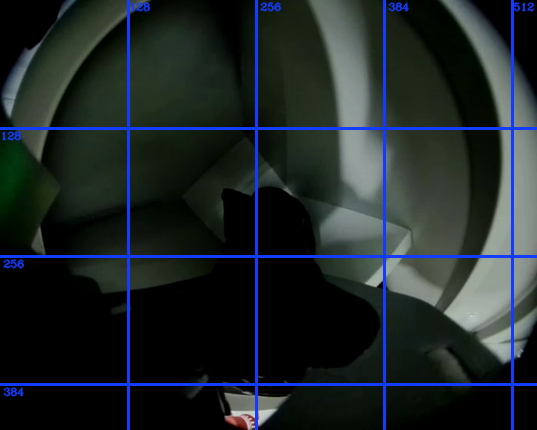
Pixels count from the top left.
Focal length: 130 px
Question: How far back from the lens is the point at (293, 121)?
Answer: 11.9 centimetres.

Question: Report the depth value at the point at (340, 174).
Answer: 11.5 centimetres.

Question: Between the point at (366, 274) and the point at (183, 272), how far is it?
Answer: 26.5 centimetres.

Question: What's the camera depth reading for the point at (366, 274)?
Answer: 7.5 centimetres.

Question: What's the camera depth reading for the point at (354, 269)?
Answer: 8.7 centimetres.

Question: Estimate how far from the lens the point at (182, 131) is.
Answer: 15.6 centimetres.

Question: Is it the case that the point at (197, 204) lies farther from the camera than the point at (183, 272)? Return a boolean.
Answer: True

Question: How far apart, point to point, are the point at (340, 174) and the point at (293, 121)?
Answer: 7.5 centimetres.

